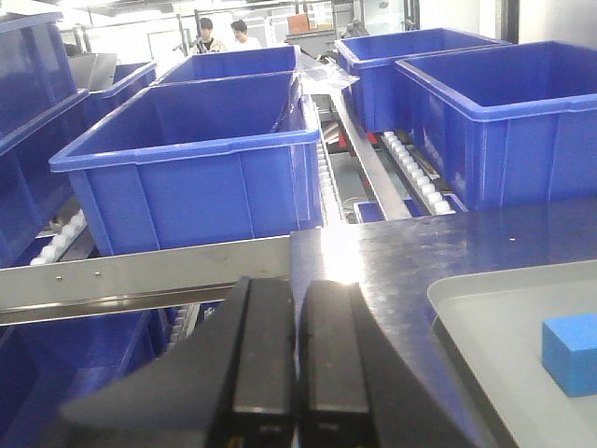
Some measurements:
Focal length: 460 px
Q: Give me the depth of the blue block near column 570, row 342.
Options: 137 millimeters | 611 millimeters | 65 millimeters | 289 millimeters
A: 289 millimeters
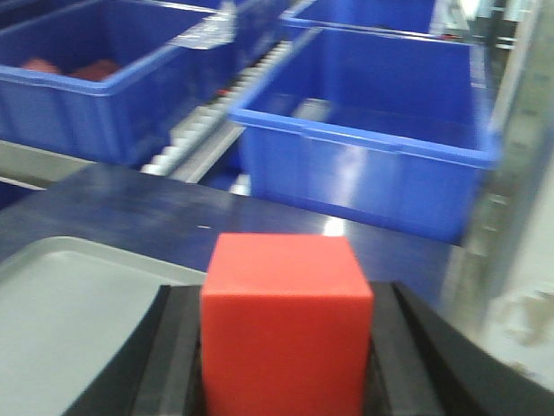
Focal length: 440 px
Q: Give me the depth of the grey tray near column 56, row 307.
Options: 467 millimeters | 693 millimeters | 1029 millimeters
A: 467 millimeters
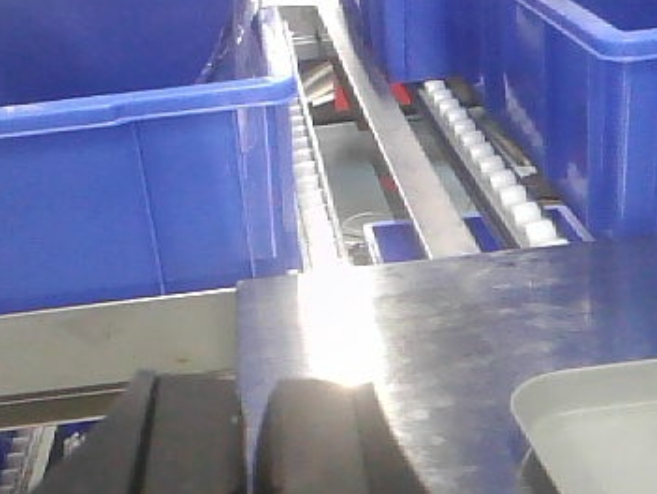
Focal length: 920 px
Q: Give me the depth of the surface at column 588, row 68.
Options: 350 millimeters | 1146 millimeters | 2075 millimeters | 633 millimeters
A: 633 millimeters
